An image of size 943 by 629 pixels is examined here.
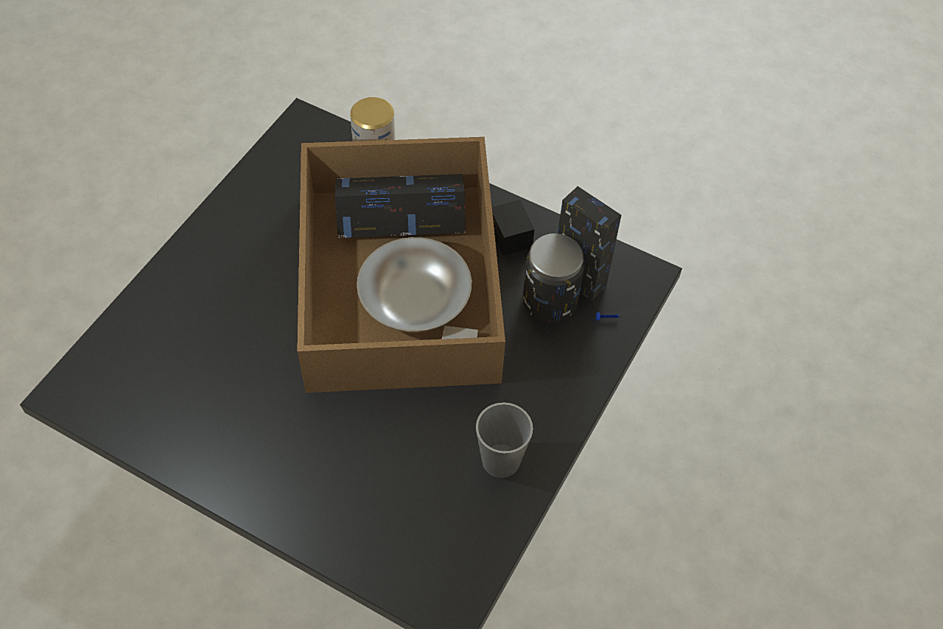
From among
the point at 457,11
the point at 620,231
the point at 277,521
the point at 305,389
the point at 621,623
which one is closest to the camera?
the point at 277,521

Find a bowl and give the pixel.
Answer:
(414, 284)

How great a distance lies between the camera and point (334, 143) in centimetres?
184.1

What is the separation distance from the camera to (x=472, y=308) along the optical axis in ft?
5.929

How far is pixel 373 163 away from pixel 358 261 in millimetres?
167

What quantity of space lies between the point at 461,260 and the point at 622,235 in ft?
4.212

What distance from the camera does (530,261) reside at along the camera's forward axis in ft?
5.632

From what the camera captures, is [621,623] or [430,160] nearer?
[430,160]

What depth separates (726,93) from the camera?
330.7 centimetres

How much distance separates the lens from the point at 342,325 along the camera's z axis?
1.784 meters

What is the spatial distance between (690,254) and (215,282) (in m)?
1.522

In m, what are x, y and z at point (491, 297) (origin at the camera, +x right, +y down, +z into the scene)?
(0.031, -0.025, 1.734)

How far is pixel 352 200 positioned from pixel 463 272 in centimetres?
21.2

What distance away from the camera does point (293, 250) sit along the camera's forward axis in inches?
73.50

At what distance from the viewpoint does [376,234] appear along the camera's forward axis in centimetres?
184.5

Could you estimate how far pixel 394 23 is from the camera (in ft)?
11.279

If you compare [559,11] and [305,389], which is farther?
[559,11]

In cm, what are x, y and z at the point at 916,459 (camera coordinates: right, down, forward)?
(104.7, 34.3, 265.5)
